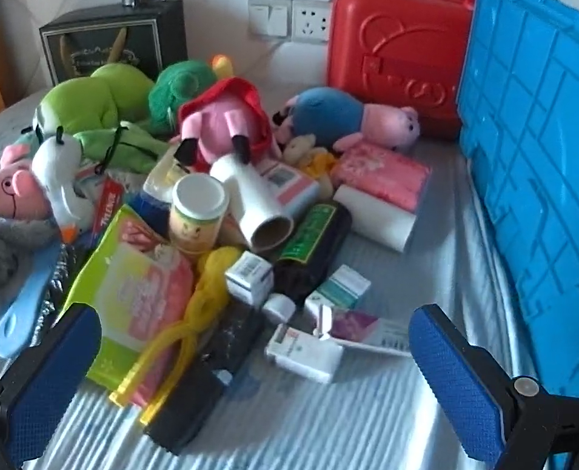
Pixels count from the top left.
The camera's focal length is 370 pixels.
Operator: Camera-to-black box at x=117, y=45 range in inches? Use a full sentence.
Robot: Looking through the camera, the black box at x=117, y=45 is about 21.5 inches away.
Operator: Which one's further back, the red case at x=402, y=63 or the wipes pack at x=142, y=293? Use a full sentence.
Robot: Comparing the red case at x=402, y=63 with the wipes pack at x=142, y=293, the object at greater depth is the red case.
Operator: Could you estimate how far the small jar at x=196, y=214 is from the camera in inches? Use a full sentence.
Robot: In this image, the depth of the small jar at x=196, y=214 is roughly 12.6 inches.
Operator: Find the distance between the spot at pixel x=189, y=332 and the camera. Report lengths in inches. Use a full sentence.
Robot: The spot at pixel x=189, y=332 has a depth from the camera of 12.4 inches.
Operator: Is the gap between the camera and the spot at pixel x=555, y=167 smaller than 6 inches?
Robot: Nope.
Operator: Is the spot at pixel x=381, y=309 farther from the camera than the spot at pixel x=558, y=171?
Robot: Yep.
